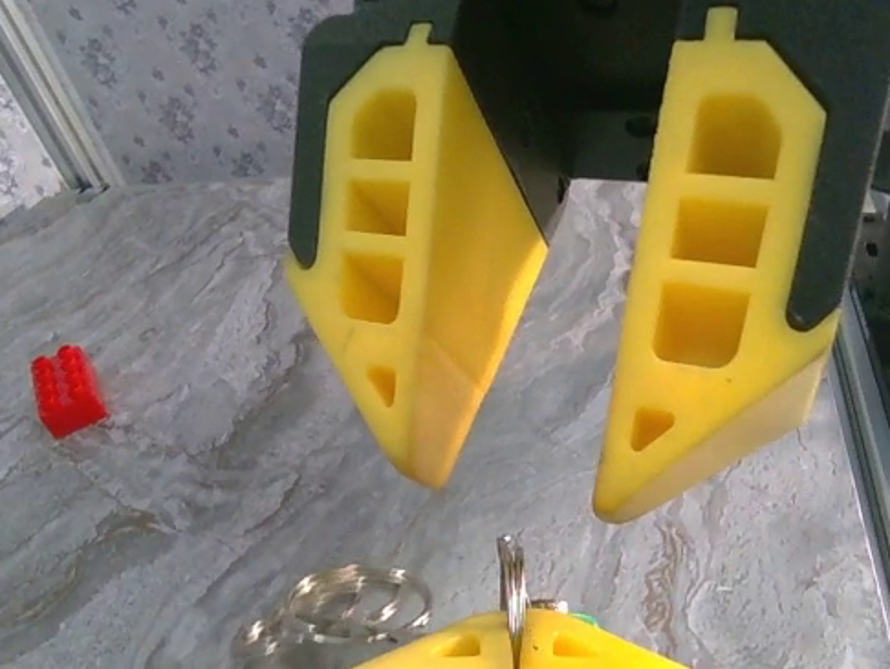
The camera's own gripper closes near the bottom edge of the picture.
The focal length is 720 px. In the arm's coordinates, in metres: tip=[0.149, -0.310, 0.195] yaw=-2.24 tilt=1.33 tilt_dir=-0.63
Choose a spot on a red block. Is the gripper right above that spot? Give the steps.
Red block: pixel (72, 405)
Where the gripper would land: below the picture
Offset right in the picture ≈ -0.290 m
Offset up in the picture ≈ 0.269 m
Picture right, in the arm's axes = (cos(yaw), sin(yaw)) = (cos(-2.24), sin(-2.24)) = (-0.620, -0.784)
Picture up, in the arm's axes = (-sin(yaw), cos(yaw)) = (0.784, -0.620)
Move = offset right × picture right + offset up × picture up = -0.290 × (-0.620, -0.784) + 0.269 × (0.784, -0.620) = (0.391, 0.061) m
Goal = tip + move = (0.149, -0.310) + (0.391, 0.061) = (0.540, -0.249) m
Length of the move = √(0.391² + 0.061²) = 0.396 m
Lined up (within 0.02 m)? 0.396 ≥ 0.02, so no
